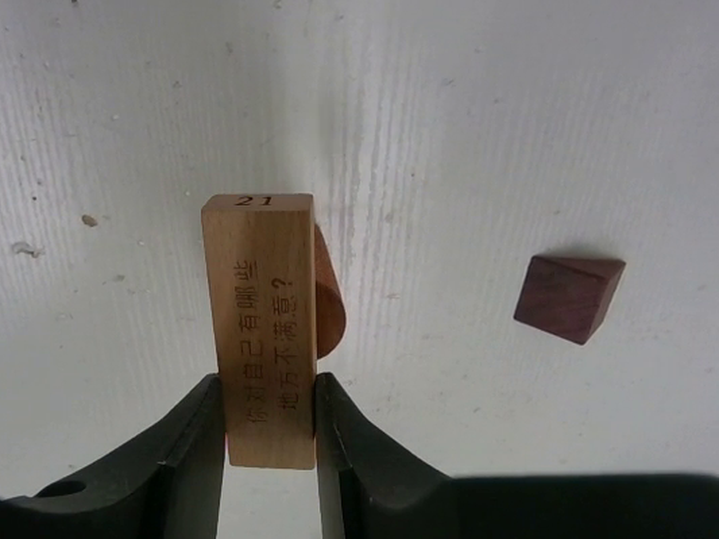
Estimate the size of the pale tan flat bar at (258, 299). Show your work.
Real size ≈ 7.4 cm
Opposite edges: (257, 194), (262, 466)
Size in pixels = √((262 − 257)² + (466 − 194)²) = 272 px
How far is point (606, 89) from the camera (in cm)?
18.4
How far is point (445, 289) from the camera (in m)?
0.218
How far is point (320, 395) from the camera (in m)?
0.126
